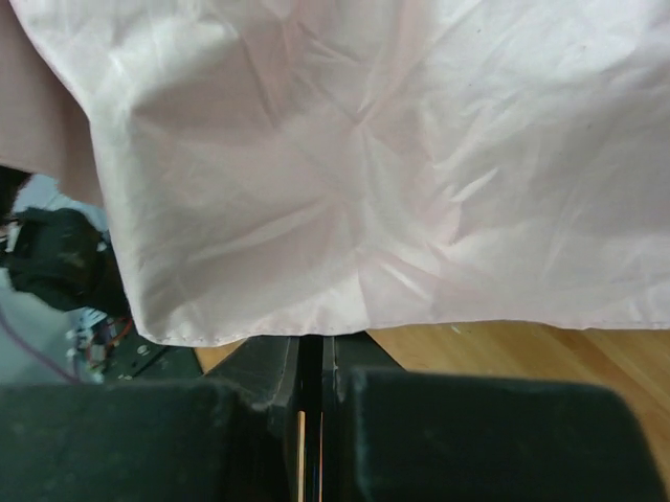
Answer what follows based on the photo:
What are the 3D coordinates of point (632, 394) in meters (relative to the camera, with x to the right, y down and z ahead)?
(0.182, 0.088, 0.283)

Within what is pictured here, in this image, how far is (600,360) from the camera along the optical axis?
298 millimetres

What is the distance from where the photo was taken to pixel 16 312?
631mm

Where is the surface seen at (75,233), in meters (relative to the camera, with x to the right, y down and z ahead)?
(-0.249, -0.017, 0.417)

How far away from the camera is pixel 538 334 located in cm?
32.1

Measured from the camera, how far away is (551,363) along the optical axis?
1.015ft

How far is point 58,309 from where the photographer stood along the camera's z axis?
43.2 centimetres

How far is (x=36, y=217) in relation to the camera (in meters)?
0.41

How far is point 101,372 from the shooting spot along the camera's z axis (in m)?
0.49

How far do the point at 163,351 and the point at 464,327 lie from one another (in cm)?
30.2

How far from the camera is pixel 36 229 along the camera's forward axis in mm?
402

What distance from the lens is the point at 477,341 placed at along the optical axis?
13.25 inches

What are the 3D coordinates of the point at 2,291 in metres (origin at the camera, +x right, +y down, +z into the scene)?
(-0.524, 0.063, 0.675)
